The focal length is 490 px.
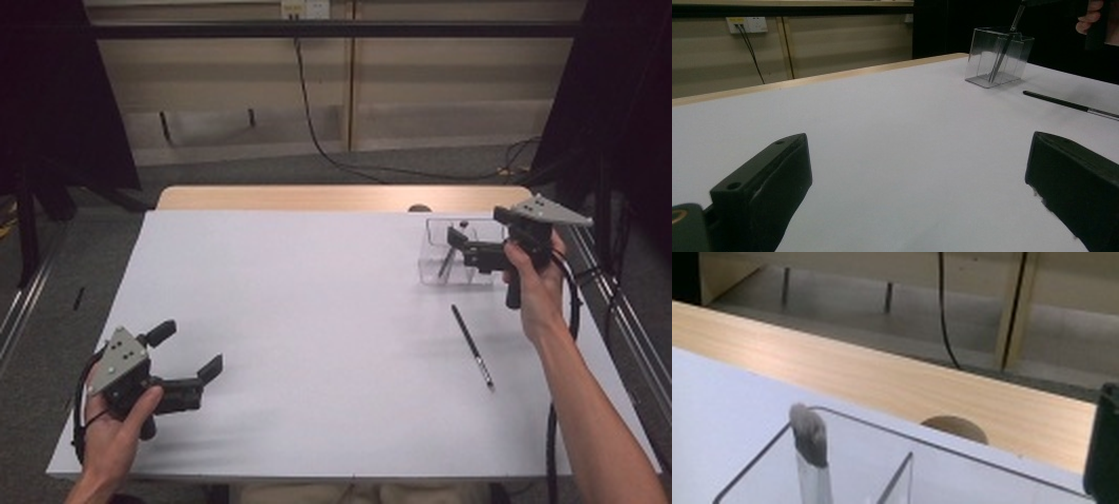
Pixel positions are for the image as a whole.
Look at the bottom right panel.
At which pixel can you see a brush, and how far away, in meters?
(814, 484), 0.108 meters

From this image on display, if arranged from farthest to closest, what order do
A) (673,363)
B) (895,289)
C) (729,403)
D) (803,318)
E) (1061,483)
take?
(895,289) → (803,318) → (673,363) → (729,403) → (1061,483)

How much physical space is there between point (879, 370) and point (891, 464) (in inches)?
9.89

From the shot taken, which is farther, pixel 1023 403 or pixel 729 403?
pixel 1023 403

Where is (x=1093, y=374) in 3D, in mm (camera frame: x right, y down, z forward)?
(603, -12, 1656)

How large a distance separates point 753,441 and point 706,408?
53mm

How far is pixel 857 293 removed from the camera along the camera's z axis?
2.037m

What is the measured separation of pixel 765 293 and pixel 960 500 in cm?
198.9

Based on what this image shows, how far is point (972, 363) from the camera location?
5.519 feet

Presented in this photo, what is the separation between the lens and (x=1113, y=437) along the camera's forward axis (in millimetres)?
90

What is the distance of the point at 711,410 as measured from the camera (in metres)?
0.336

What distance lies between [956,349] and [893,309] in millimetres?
336

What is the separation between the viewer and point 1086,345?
5.844 feet

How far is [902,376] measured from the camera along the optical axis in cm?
41.5

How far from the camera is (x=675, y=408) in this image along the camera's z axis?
1.097 feet

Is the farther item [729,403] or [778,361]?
[778,361]

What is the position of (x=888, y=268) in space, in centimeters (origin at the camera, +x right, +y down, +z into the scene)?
(-2.5, -33.8, 152.7)

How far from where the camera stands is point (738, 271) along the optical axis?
2033 millimetres
